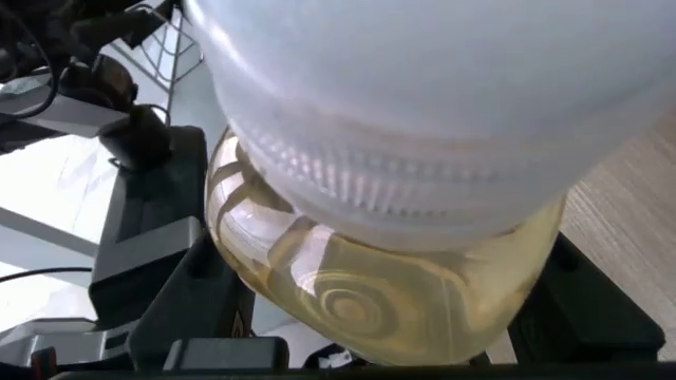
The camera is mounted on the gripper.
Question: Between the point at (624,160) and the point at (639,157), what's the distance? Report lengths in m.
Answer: 0.011 m

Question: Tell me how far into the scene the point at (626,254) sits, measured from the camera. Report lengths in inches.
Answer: 10.7 in

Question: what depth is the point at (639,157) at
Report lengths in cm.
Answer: 30.6 cm

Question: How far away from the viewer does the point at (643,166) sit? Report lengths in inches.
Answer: 11.9 in

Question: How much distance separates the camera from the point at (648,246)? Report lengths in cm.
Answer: 26.9 cm

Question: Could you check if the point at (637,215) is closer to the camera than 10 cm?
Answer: no

